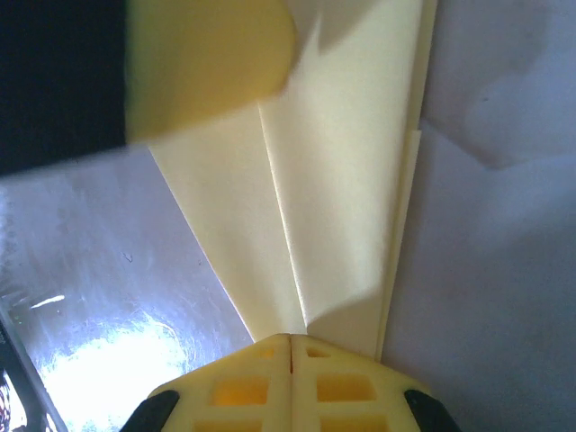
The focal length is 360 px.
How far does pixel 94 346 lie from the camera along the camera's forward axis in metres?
0.19

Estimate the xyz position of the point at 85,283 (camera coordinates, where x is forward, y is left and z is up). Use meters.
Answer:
(0.181, 0.104, -0.033)

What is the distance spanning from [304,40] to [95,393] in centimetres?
21.4

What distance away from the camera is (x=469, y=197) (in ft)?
0.20

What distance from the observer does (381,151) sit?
70 millimetres

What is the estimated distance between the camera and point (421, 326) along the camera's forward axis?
72 mm

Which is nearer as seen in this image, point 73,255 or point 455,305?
point 455,305

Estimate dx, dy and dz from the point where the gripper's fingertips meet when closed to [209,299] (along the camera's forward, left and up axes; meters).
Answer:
(0.022, 0.026, 0.009)

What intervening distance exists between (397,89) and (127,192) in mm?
111

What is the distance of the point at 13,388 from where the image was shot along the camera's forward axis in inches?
11.45

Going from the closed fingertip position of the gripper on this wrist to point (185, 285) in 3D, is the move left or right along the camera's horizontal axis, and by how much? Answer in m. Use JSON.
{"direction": "left", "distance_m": 0.036}

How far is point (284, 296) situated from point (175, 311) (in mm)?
56

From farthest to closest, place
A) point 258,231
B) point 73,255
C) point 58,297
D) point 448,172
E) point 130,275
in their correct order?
point 58,297
point 73,255
point 130,275
point 258,231
point 448,172

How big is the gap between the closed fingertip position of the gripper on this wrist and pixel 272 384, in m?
0.03

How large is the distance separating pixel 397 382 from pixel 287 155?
5.3 cm

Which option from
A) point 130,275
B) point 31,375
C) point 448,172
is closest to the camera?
point 448,172

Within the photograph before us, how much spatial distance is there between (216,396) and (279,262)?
0.04 meters

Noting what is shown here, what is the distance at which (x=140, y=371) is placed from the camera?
0.16 meters

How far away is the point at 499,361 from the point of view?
2.51 inches

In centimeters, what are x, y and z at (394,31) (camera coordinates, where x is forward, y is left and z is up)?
(6.4, -2.0, 3.5)

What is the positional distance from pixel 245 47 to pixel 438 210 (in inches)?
1.80

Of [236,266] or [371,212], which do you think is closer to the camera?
[371,212]

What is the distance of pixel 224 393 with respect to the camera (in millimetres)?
71

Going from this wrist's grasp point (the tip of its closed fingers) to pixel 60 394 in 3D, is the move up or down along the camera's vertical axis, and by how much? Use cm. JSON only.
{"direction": "down", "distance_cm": 8.4}

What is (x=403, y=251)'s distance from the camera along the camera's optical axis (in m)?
0.07

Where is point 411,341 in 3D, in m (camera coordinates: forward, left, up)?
(0.074, -0.026, -0.025)

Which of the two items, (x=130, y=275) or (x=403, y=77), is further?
(x=130, y=275)
